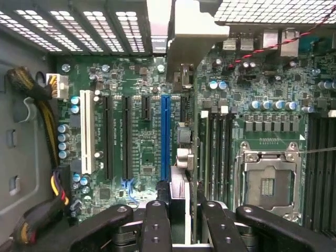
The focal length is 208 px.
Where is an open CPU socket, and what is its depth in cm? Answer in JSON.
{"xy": [268, 184], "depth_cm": 23.0}
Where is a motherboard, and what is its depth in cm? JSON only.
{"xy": [141, 157], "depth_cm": 22.6}
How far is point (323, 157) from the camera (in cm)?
23.1
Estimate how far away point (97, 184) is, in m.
0.23
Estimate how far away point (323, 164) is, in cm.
23.1
